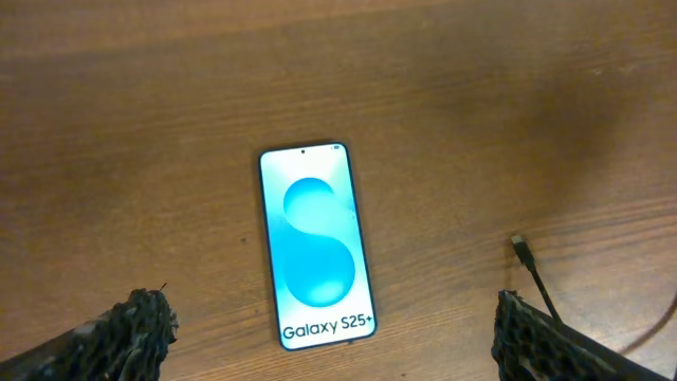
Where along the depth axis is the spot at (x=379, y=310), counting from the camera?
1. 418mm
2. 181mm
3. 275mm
3

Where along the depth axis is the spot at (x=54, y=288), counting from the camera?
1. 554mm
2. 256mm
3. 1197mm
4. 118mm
2

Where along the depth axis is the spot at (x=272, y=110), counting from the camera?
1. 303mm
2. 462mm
1

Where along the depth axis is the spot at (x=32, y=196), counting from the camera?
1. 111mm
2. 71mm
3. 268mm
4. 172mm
3

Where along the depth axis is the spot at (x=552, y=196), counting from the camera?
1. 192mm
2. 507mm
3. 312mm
3

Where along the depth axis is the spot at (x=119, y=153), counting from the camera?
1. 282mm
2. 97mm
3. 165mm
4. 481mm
1

